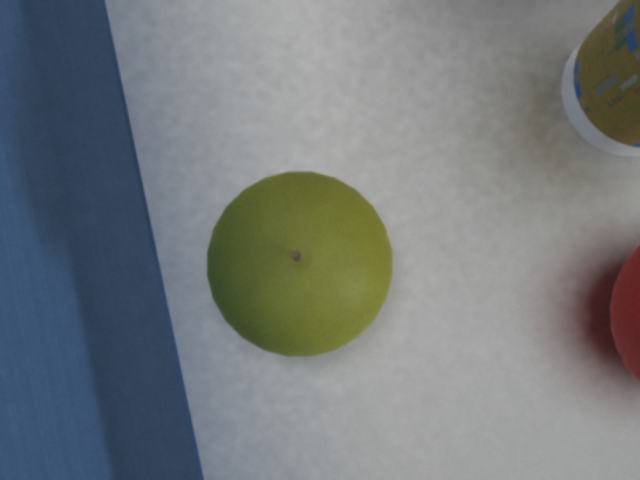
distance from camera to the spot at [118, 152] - 0.463 m
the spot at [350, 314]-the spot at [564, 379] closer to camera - the spot at [350, 314]
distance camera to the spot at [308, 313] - 0.248 m
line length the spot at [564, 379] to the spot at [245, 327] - 0.122 m
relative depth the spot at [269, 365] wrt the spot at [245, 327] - 0.042 m
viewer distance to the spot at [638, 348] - 0.257 m
